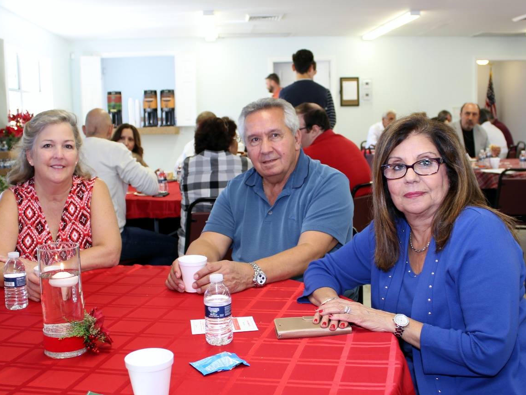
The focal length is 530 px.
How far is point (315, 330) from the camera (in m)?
1.373
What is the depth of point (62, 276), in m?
1.271
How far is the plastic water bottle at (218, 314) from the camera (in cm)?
130.7
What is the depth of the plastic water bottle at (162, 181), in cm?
441.0
